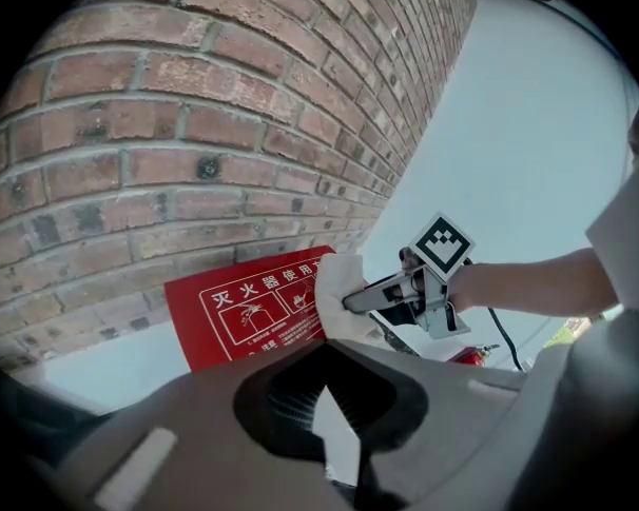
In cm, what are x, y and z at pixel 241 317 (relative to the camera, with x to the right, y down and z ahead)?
(-9.7, 7.7, 18.0)

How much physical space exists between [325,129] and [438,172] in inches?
25.43

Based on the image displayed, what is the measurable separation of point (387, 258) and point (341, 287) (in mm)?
708

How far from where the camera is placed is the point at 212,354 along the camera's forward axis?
133 millimetres

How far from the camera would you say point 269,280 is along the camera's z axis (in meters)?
0.244

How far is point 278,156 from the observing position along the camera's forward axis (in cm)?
26.2

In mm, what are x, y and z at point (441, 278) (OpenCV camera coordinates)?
(141, 26, 155)

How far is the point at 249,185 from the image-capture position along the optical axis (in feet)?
0.858

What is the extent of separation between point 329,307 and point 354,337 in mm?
59

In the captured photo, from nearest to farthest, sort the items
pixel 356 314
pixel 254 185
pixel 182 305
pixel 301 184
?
pixel 182 305 < pixel 356 314 < pixel 254 185 < pixel 301 184

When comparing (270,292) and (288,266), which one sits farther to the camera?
(288,266)

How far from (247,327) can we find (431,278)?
0.751ft

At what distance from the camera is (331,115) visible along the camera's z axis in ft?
0.879

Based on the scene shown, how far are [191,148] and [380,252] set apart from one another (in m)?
0.881

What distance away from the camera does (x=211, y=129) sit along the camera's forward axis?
0.162 metres

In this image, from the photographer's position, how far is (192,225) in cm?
22.6

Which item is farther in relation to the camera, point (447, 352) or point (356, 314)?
point (447, 352)

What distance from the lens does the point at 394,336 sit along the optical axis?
848 mm

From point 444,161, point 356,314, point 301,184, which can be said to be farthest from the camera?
point 444,161

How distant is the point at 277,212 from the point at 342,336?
0.283m

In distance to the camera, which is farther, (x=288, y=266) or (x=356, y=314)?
(x=288, y=266)

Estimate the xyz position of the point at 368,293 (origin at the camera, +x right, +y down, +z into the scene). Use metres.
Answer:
(0.067, 0.052, 0.208)

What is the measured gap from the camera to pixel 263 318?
0.192 metres
